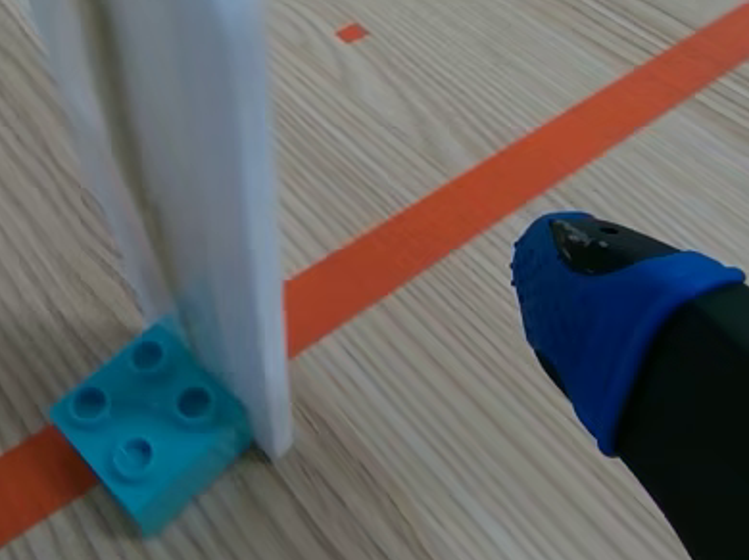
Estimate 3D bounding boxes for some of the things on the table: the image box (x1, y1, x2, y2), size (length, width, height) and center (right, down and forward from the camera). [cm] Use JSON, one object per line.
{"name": "teal toy block", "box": [50, 324, 252, 535], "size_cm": [3.4, 3.2, 1.9], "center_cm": [-4.9, 3.5, 17.0]}

